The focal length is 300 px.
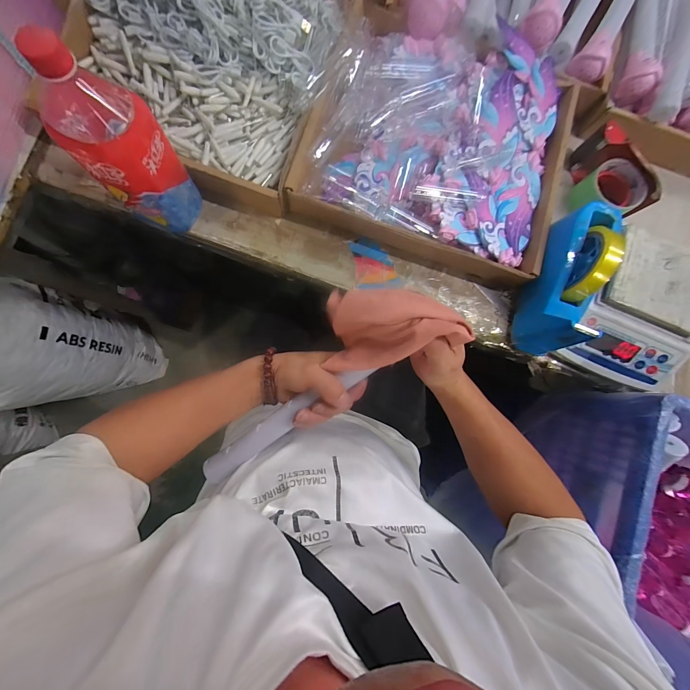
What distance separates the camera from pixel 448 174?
41.4 centimetres

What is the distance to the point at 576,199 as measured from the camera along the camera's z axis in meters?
0.508

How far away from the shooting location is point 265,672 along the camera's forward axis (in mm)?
137

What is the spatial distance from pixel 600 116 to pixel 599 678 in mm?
715

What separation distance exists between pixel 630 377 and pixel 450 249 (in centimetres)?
34.7

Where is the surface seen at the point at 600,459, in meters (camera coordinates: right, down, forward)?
(0.380, 0.170, 0.443)

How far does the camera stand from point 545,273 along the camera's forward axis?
1.410 feet

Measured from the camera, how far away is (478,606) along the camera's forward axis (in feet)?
0.692

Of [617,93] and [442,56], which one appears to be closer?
[442,56]

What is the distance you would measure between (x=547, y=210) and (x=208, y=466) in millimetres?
592

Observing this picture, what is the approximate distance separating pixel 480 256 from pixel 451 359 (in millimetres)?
224

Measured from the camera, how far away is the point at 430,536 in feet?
1.008

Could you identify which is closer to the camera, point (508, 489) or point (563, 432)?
point (508, 489)

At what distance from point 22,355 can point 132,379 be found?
0.390m

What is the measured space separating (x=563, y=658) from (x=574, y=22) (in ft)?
2.739

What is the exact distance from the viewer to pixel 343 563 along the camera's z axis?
0.227m

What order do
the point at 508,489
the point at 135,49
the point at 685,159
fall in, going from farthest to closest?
1. the point at 685,159
2. the point at 135,49
3. the point at 508,489

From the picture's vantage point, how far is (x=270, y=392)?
33.7 cm

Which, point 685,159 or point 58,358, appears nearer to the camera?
point 685,159

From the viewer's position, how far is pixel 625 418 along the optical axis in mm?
431

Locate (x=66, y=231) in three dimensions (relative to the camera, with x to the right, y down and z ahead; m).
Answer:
(-0.567, -0.232, 0.606)

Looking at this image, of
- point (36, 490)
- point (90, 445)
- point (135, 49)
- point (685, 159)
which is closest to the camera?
point (36, 490)

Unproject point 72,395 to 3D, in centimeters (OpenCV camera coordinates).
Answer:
(-77.7, 14.4, 84.8)
